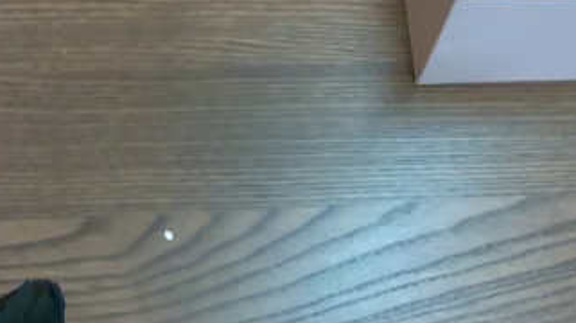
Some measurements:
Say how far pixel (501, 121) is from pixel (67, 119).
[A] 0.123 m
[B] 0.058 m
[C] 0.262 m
C

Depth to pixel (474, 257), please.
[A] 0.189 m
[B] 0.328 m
B

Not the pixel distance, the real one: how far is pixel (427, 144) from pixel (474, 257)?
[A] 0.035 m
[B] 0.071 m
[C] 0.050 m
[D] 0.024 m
B

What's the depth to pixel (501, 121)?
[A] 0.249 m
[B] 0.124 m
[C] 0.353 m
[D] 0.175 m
C

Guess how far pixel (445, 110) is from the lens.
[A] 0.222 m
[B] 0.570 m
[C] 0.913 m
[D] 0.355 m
D

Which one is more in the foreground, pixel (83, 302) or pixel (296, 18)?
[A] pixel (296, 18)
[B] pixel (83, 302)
B

